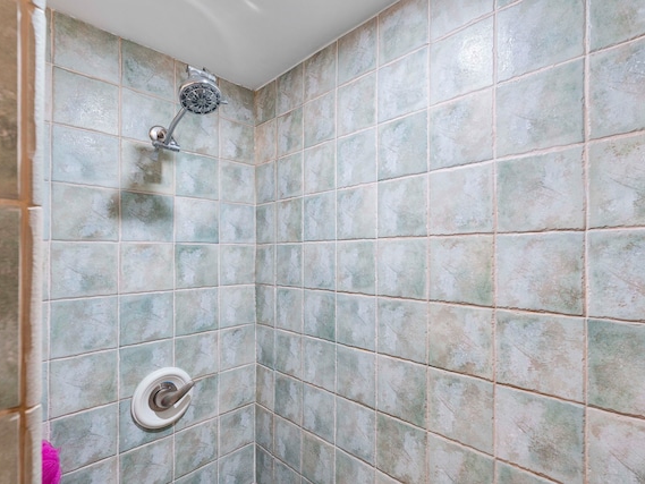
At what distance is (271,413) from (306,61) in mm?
1375

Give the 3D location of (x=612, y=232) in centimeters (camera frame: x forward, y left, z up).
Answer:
(61, -54, 2)

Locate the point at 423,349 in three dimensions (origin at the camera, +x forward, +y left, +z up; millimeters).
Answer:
(881, -268, -285)

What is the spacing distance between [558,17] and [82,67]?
1287mm

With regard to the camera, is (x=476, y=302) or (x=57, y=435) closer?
(x=476, y=302)

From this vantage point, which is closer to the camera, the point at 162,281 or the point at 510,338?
the point at 510,338

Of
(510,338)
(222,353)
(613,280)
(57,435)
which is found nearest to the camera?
(613,280)

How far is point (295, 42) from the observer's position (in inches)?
45.6

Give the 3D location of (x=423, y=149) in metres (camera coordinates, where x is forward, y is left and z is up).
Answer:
(0.89, -0.27, 0.25)

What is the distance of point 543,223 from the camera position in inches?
27.1

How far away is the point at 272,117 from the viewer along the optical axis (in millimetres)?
1407

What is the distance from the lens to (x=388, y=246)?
3.17 feet

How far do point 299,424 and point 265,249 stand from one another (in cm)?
68

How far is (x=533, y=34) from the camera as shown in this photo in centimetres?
70

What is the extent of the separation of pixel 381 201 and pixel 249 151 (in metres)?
0.74

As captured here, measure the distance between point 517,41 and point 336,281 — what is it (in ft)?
2.61

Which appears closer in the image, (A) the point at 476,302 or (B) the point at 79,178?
(A) the point at 476,302

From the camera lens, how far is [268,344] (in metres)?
1.40

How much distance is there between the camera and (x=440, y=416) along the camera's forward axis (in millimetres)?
845

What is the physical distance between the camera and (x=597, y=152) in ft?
2.05

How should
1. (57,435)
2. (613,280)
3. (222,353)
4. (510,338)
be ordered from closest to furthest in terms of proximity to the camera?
(613,280) < (510,338) < (57,435) < (222,353)

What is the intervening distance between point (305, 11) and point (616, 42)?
78cm

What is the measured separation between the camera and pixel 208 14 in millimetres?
1032
